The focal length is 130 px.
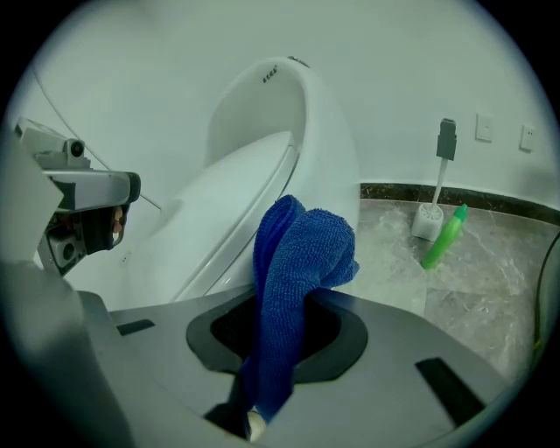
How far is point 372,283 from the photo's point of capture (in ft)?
1.285

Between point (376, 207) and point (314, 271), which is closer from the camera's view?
point (314, 271)

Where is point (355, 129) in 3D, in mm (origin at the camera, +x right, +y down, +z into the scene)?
(287, -356, 407)

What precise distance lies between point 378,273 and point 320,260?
484 mm

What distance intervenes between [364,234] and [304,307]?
21.89 inches

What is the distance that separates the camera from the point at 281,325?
67 millimetres

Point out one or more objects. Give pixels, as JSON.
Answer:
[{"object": "plain white wall", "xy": [394, 62]}, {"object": "white brush holder", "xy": [428, 221]}, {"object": "grey marbled stone floor", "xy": [490, 281]}, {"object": "green plastic bottle", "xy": [445, 235]}]

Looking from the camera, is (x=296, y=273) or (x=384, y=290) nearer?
(x=296, y=273)

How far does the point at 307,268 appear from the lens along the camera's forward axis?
80mm

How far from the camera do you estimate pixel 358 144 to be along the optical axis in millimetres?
444

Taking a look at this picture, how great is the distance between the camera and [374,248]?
1.499 feet

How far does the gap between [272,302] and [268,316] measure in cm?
1.0

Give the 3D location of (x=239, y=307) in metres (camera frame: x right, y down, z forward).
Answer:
(-0.024, 0.050, 0.067)

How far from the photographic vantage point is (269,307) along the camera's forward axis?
72 mm

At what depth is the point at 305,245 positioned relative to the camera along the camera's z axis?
85mm

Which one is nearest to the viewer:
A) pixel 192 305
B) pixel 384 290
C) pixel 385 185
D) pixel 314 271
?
pixel 192 305

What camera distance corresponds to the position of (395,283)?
349 mm

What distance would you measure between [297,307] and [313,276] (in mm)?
22
